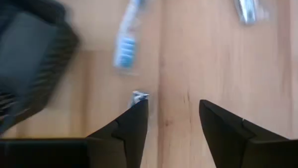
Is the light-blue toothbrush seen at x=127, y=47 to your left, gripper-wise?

yes

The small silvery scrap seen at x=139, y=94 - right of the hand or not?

no

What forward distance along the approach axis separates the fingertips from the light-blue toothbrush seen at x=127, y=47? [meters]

About 0.067 m.

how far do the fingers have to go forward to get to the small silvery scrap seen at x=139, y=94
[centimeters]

Still 5.2 cm.

